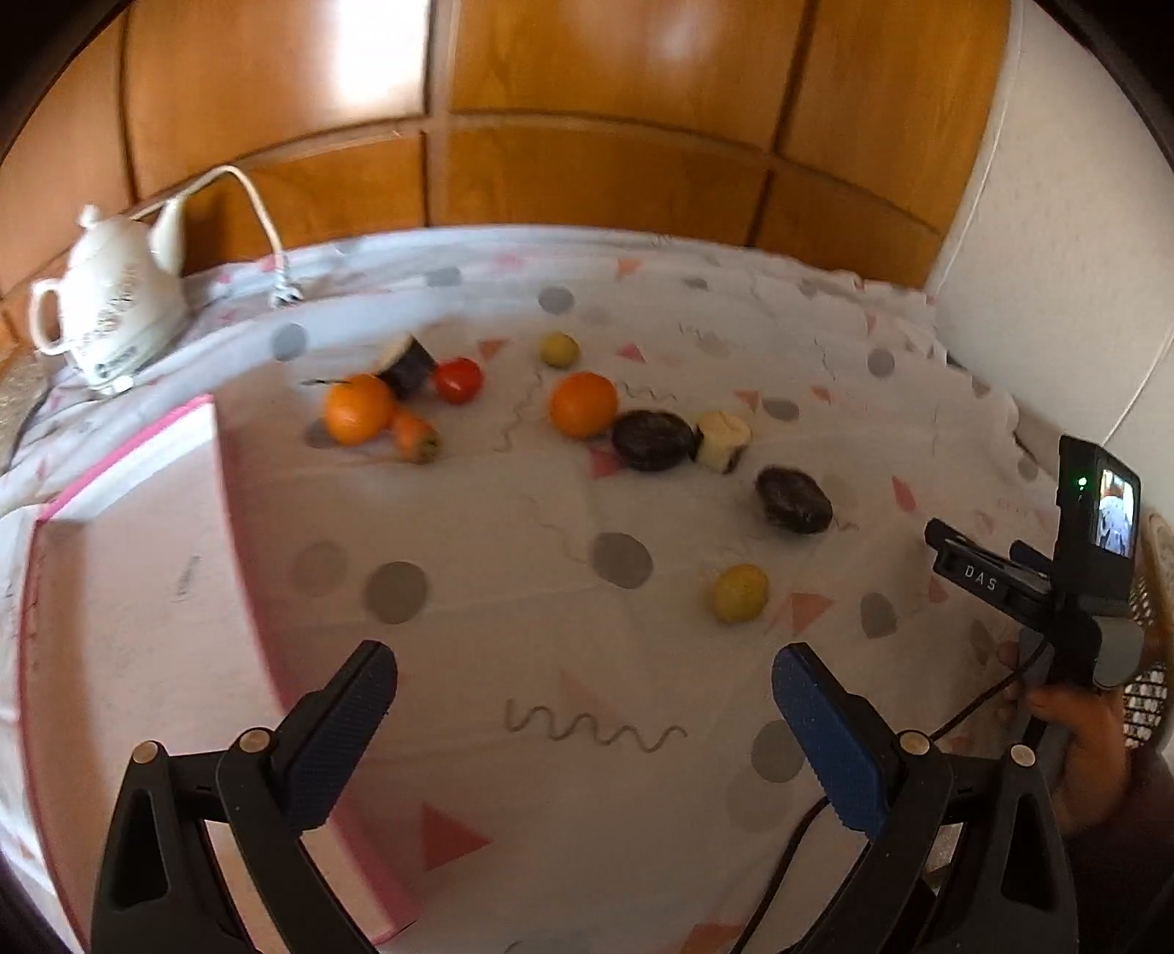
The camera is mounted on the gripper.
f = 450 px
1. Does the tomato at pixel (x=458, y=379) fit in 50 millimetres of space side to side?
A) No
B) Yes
B) Yes
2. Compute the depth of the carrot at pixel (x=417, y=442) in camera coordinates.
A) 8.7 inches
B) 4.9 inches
A) 8.7 inches
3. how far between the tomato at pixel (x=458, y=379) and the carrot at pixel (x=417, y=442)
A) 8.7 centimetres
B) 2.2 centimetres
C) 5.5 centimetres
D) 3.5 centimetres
C) 5.5 centimetres
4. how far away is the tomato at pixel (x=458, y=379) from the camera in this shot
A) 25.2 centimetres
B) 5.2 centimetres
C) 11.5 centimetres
A) 25.2 centimetres
